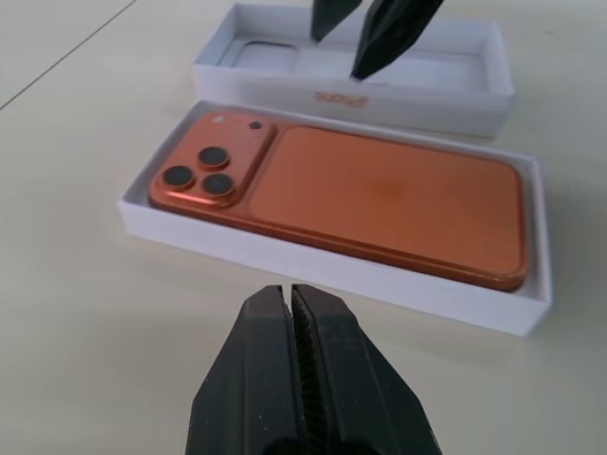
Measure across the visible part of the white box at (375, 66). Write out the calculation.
Physical size: about 18.8 cm
Edges: (203, 48), (512, 81)
Size in pixels = sqrt((512 - 203)^2 + (81 - 48)^2) = 311 px
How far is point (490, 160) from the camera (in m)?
0.20
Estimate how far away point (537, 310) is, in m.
0.16
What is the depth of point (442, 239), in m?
0.18
